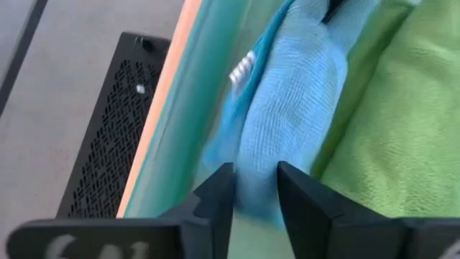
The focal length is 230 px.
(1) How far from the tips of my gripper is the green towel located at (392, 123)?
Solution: About 79 mm.
